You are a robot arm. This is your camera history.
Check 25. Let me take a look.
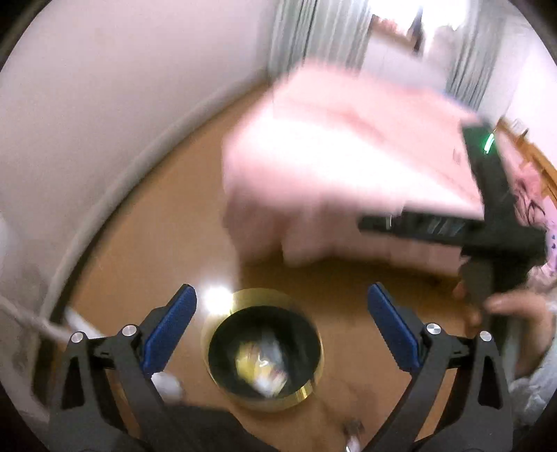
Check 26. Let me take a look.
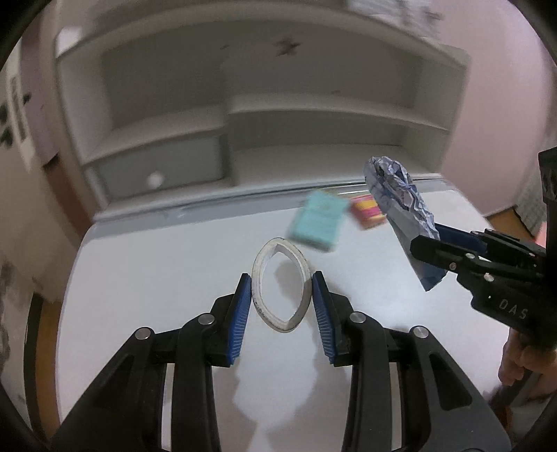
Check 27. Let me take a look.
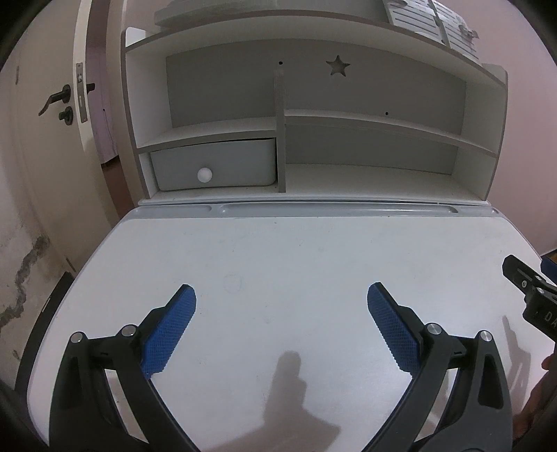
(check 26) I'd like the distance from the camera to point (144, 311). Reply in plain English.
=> As far as I can tell, point (144, 311) is 21.4 cm from the camera.
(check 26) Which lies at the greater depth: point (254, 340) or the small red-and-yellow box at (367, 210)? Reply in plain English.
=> Given point (254, 340) and the small red-and-yellow box at (367, 210), the farther one from the lens is the small red-and-yellow box at (367, 210).
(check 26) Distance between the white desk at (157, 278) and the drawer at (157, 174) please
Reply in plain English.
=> As the crow flies, the white desk at (157, 278) to the drawer at (157, 174) is 17.5 cm.
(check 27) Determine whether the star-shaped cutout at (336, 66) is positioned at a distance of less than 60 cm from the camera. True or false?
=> True.
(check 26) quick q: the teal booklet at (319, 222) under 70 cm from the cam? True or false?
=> True.
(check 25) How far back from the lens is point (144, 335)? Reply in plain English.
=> Seen from the camera, point (144, 335) lies at a depth of 6.4 cm.
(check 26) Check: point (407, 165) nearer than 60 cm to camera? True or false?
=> True.
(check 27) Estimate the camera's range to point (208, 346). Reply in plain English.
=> Relative to the camera, point (208, 346) sits at a depth of 17.2 cm.
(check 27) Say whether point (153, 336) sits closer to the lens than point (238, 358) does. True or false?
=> True.
